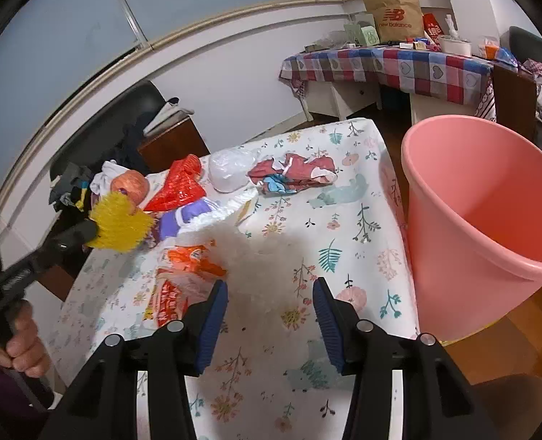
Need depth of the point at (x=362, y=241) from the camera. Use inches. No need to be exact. 7 inches.
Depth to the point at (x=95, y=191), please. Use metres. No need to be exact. 0.73 metres.
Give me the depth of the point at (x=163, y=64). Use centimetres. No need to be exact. 94 centimetres.
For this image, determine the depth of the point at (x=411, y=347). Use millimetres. 66 millimetres.
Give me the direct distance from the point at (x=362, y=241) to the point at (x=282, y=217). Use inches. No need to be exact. 3 inches.
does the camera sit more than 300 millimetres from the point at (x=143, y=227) No.
